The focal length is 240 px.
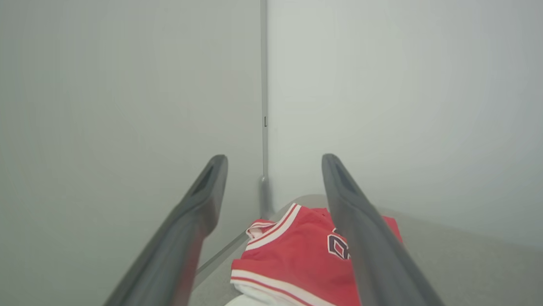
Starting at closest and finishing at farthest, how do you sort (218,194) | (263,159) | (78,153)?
(218,194) < (78,153) < (263,159)

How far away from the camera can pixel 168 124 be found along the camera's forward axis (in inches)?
20.99

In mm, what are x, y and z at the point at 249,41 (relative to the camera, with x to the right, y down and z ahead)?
(-66, -331, 695)

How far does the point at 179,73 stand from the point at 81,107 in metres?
0.205

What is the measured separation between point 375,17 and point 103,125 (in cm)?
64.9

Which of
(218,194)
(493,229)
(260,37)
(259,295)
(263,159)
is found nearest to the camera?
(218,194)

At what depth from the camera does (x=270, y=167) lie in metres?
0.923

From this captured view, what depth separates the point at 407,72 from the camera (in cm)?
56.6

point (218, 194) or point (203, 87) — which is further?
point (203, 87)

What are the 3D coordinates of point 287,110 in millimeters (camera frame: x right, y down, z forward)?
(54, -147, 804)

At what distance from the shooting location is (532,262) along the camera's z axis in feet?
1.059

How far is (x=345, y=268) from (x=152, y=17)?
0.536 meters

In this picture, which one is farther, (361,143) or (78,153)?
(361,143)

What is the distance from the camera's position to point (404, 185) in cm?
64.9

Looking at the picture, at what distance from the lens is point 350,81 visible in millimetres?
654

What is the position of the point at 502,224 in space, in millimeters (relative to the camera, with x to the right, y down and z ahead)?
(562, 176, 532)

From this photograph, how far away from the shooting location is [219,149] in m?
0.677

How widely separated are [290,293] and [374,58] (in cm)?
57.9

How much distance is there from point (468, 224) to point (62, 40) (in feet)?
3.022

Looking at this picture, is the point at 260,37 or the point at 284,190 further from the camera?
the point at 284,190

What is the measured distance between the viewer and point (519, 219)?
20.02 inches

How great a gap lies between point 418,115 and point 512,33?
246 mm

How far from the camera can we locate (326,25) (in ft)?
2.124
